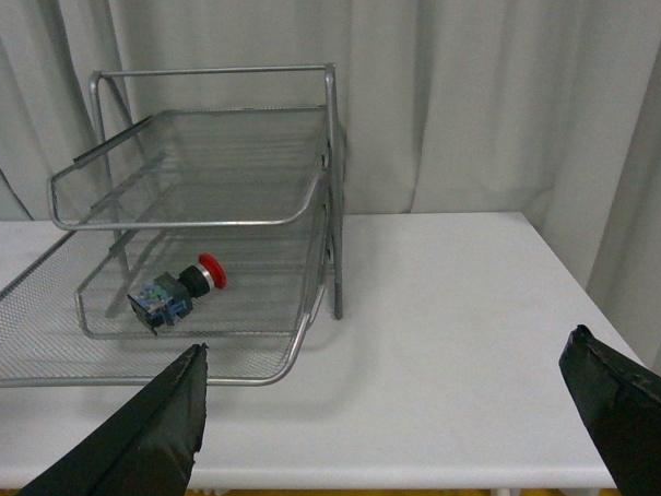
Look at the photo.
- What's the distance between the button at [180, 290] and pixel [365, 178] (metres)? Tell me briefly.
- The distance from the button at [180, 290] to pixel [365, 178] is 0.396 m.
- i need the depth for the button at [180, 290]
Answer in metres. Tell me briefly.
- The depth of the button at [180, 290] is 0.375 m.
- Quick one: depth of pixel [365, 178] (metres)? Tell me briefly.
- The camera sees pixel [365, 178] at a depth of 0.693 m.
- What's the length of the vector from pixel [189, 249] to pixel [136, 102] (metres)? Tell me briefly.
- The distance from pixel [189, 249] to pixel [136, 102] is 0.226 m.
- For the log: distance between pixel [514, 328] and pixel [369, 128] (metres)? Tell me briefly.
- A string stretched from pixel [514, 328] to pixel [369, 128] would measure 0.345 m.
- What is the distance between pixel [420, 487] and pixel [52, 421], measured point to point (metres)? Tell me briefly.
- The Euclidean distance from pixel [420, 487] to pixel [52, 421] measures 0.333 m.
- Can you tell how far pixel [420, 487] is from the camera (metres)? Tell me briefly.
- Pixel [420, 487] appears at a camera distance of 0.349 m.
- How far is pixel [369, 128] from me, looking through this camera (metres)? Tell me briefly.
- The distance from the camera to pixel [369, 128] is 0.647 m.
